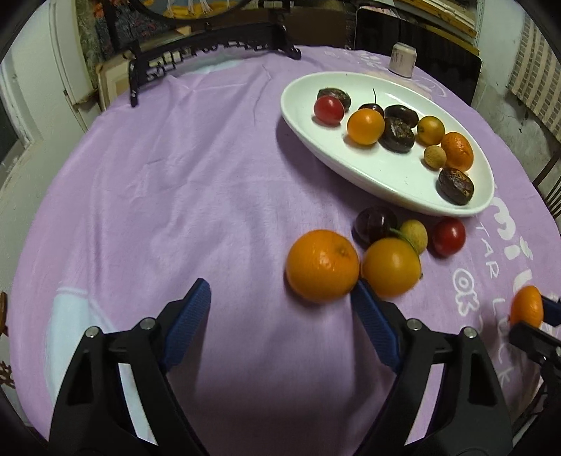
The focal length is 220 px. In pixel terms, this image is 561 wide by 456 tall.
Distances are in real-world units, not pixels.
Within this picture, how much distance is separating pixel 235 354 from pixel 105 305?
0.102m

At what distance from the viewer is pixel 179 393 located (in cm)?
8.4

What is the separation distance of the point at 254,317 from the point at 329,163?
11.4 cm

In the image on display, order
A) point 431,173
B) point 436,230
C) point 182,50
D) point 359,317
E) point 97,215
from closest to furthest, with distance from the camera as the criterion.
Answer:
1. point 359,317
2. point 436,230
3. point 97,215
4. point 431,173
5. point 182,50

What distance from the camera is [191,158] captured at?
18.4 centimetres

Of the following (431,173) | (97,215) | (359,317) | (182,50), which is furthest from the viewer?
(182,50)

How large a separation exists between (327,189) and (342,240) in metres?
0.067

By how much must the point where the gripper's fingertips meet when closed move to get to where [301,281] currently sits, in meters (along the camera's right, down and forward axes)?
(0.011, -0.006, -0.029)

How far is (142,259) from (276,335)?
0.347 feet

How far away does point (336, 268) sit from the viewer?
0.101m

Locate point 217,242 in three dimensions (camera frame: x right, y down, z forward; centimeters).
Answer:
(-4.2, 1.3, 13.9)

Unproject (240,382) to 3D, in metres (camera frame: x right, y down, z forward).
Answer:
(-0.022, 0.087, 0.092)

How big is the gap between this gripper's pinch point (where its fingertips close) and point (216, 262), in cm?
4.1

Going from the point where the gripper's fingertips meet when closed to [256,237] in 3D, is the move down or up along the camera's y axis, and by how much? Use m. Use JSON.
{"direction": "up", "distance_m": 0.025}

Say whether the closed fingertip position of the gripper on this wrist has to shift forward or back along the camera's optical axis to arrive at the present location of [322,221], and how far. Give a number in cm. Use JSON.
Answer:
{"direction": "forward", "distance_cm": 2.0}

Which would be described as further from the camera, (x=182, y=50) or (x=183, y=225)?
(x=182, y=50)

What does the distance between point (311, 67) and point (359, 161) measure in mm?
325

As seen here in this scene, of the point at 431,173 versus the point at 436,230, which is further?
the point at 431,173

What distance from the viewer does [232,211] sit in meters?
0.153

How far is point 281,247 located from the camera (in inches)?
5.46

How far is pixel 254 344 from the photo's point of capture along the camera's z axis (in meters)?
0.105

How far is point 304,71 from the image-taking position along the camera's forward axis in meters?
0.338

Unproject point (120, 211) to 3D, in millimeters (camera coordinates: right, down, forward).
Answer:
(-143, -10, 154)

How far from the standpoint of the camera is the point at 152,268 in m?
0.127

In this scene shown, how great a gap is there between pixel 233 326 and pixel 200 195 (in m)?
0.102

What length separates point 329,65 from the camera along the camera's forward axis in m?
0.363
